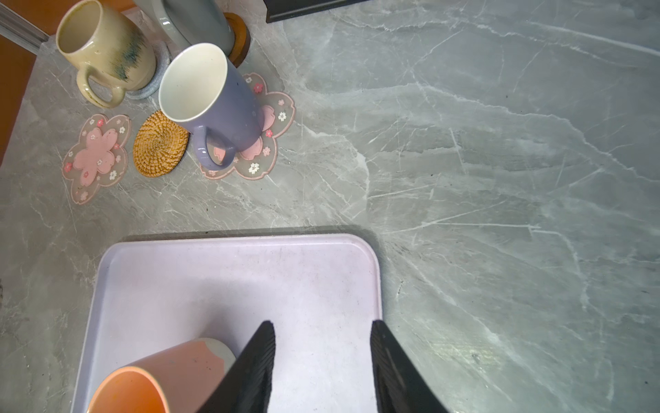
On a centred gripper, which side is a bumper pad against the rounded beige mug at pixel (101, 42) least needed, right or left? right
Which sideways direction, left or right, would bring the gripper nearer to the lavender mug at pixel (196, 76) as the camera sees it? left
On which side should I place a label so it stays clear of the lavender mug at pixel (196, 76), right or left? right
